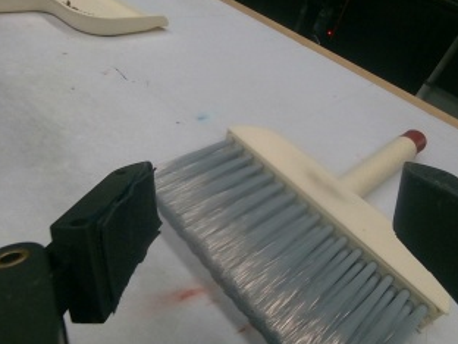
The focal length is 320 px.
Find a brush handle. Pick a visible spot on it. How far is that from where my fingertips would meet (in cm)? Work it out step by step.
Where the fingertips would meet: at (275, 194), depth ≈ 11.2 cm
Brush handle: at (382, 165), depth ≈ 24.1 cm
Forward = object depth - fingertip depth = 24.1 - 11.2 = 12.9 cm
Right of the fingertips ≈ 9.1 cm
Down from the fingertips ≈ -1.3 cm
Distance = √(forward² + right² + down²) = √(12.9² + 9.1² + (-1.3)²) = 15.8 cm
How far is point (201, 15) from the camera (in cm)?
45.0
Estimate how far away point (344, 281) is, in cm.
15.4
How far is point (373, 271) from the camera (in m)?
0.162
